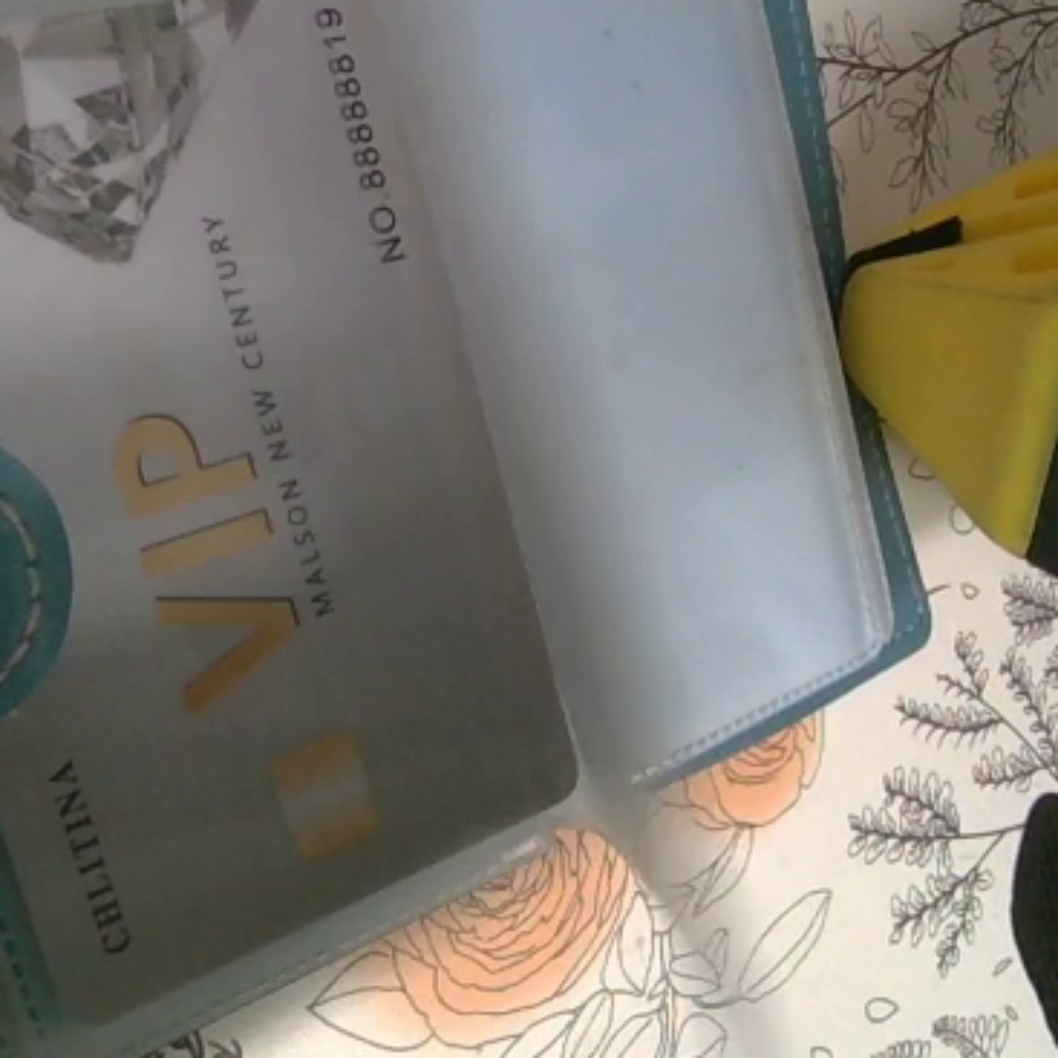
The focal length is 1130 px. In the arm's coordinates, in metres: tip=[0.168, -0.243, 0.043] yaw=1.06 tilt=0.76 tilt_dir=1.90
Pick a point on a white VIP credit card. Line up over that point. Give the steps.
White VIP credit card: pixel (122, 240)
Spot straight below the gripper: (366, 810)
Offset right in the image ≈ -0.025 m
Offset up in the image ≈ 0.053 m
Image right, in the arm's axes = (cos(yaw), sin(yaw)) = (cos(1.06), sin(1.06)) = (0.489, 0.872)
Image up, in the arm's axes = (-sin(yaw), cos(yaw)) = (-0.872, 0.489)
Move = offset right × image right + offset up × image up = -0.025 × (0.489, 0.872) + 0.053 × (-0.872, 0.489) = (-0.058, 0.004) m
Target = tip + move = (0.168, -0.243) + (-0.058, 0.004) = (0.110, -0.239) m
Length of the move = √((-0.058)² + 0.004²) = 0.058 m
Lined up before the move (within 0.02 m)? 0.058 ≥ 0.02, so no
